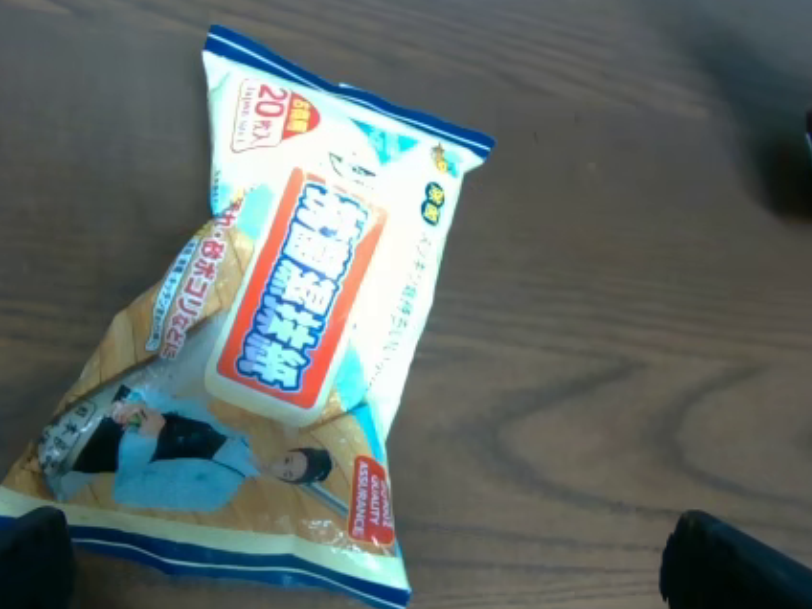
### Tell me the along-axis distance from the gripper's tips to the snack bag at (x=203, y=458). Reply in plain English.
The approach depth from the fingertips to the snack bag at (x=203, y=458) is about 9.3 cm.

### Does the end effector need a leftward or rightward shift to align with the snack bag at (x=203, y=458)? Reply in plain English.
To reach the snack bag at (x=203, y=458), the hand has to go left.

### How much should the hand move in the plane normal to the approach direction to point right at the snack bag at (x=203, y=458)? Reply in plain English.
The in-plane displacement from the gripper axis to the snack bag at (x=203, y=458) amounts to 5.2 cm left and 5.7 cm down.

